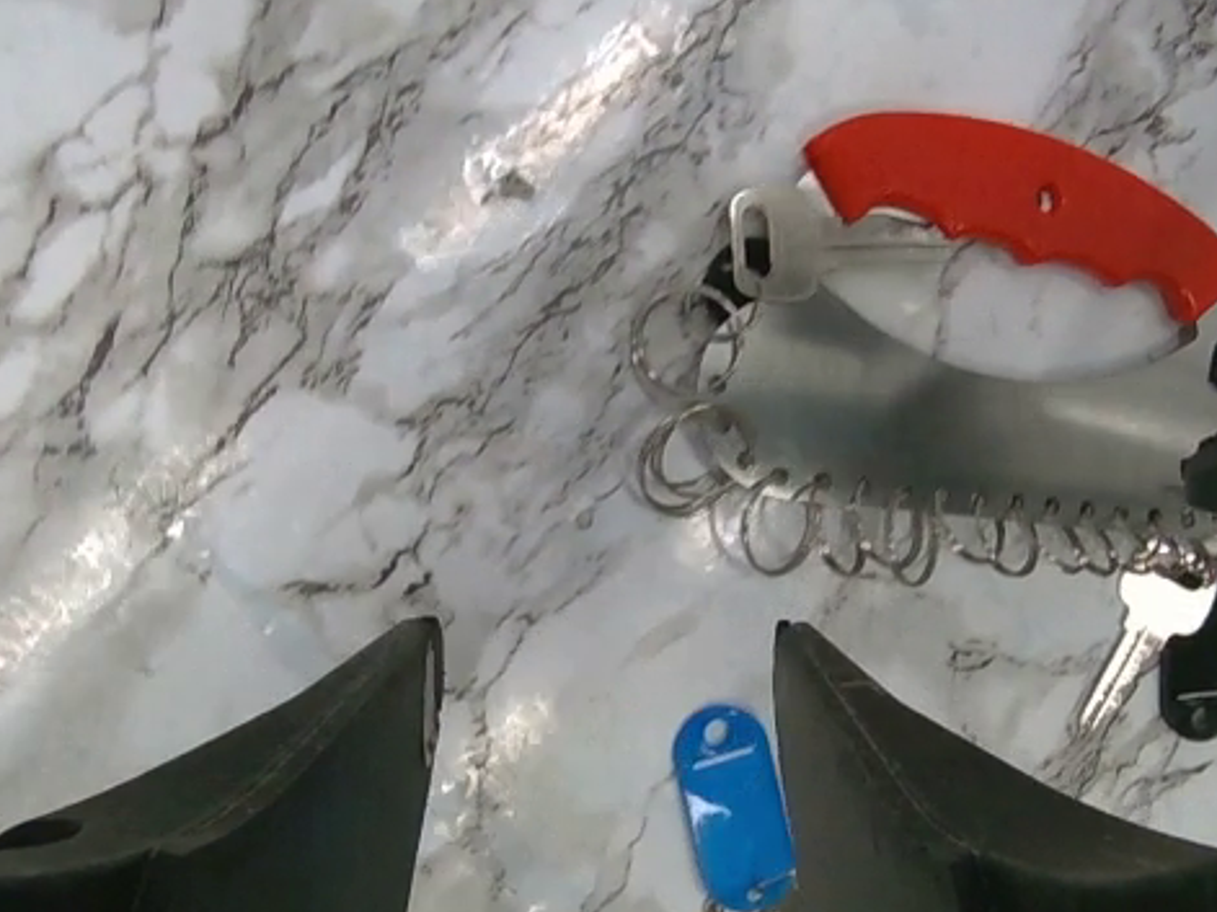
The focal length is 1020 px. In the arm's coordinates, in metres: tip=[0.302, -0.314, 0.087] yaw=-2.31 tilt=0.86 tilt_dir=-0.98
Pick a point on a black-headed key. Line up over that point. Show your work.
Black-headed key: at (1164, 631)
Where the gripper would land: (531, 592)
Error right in the picture ≈ 0.163 m
Error up in the picture ≈ -0.016 m
Picture right, in the arm's axes = (cos(yaw), sin(yaw)) = (cos(-2.31), sin(-2.31)) = (-0.674, -0.739)
Picture up, in the arm's axes = (-sin(yaw), cos(yaw)) = (0.739, -0.674)
Move = error right × picture right + error up × picture up = 0.163 × (-0.674, -0.739) + (-0.016) × (0.739, -0.674) = (-0.122, -0.110) m
Goal = tip + move = (0.302, -0.314) + (-0.122, -0.110) = (0.180, -0.424) m
Distance to move = √((-0.122)² + (-0.110)²) = 0.164 m
Lined up already (within 0.02 m)? 0.164 ≥ 0.02, so no
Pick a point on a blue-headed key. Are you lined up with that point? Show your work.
Blue-headed key: at (735, 807)
Where the gripper would land: (531, 592)
Error right in the picture ≈ 0.046 m
Error up in the picture ≈ -0.050 m
Picture right, in the arm's axes = (cos(yaw), sin(yaw)) = (cos(-2.31), sin(-2.31)) = (-0.674, -0.739)
Picture up, in the arm's axes = (-sin(yaw), cos(yaw)) = (0.739, -0.674)
Move = error right × picture right + error up × picture up = 0.046 × (-0.674, -0.739) + (-0.050) × (0.739, -0.674) = (-0.068, 0.000) m
Goal = tip + move = (0.302, -0.314) + (-0.068, 0.000) = (0.234, -0.314) m
Distance to move = √((-0.068)² + 0.000²) = 0.068 m
Lined up (within 0.02 m)? 0.068 ≥ 0.02, so no
